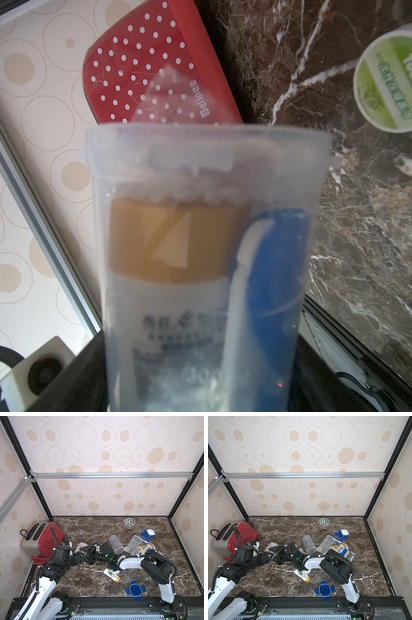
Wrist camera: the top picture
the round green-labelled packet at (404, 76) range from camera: 11 cm
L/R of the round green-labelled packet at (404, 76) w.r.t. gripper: Right
